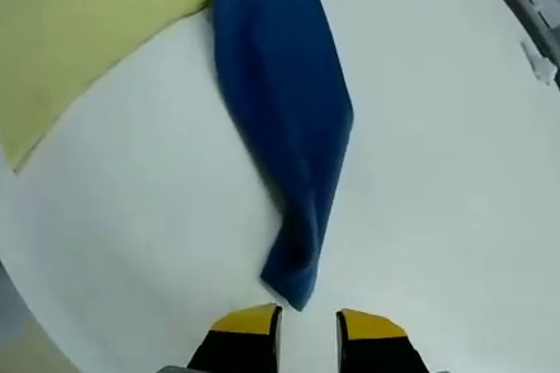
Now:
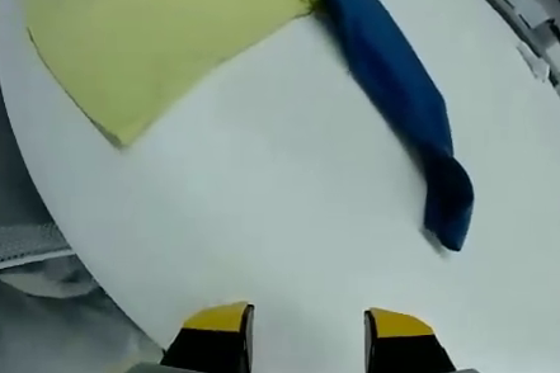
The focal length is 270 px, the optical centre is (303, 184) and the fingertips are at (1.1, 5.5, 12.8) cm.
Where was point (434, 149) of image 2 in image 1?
[294, 187]
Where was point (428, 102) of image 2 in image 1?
[319, 120]
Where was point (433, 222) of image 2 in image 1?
[271, 274]
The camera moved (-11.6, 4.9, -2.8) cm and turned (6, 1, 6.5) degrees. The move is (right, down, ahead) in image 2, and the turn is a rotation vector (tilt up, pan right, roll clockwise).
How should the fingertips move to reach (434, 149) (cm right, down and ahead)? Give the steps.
Same point in image 1: (294, 187)
Lens distortion: too large to triangulate
Depth by eye ≈ 19.8 cm
Right of the camera ≈ 10.6 cm
Down from the camera ≈ -2.9 cm
From the fingertips = (right, down, depth) − fingertips = (10.6, -2.9, 19.8) − (1.1, 5.5, 12.8) = (9.5, -8.4, 7.0) cm
Between the fingers? no
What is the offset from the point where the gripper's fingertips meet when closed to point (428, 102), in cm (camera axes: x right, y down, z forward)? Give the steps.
Same point in image 1: (319, 120)
Lens distortion: too large to triangulate
Depth by eye ≈ 23.0 cm
Right of the camera ≈ 11.9 cm
Down from the camera ≈ -7.9 cm
From the fingertips = (right, down, depth) − fingertips = (11.9, -7.9, 23.0) − (1.1, 5.5, 12.8) = (10.8, -13.4, 10.2) cm
Between the fingers? no
